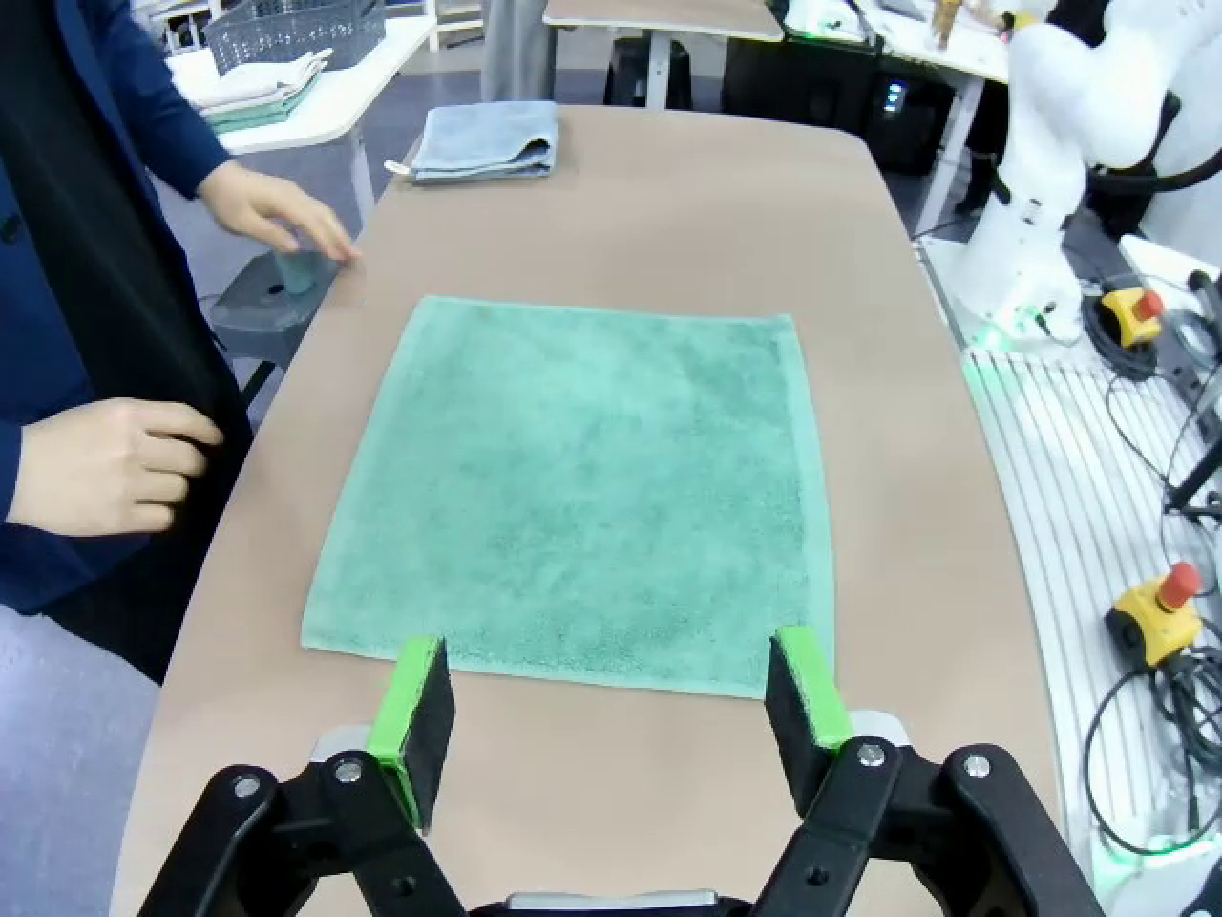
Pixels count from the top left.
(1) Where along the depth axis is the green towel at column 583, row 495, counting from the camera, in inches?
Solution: Approximately 19.1 in
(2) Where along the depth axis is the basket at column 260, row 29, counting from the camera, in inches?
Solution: Approximately 36.1 in
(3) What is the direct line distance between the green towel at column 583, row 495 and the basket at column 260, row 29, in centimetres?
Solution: Approximately 106.3 cm
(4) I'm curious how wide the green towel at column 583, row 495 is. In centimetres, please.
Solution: Approximately 34.8 cm
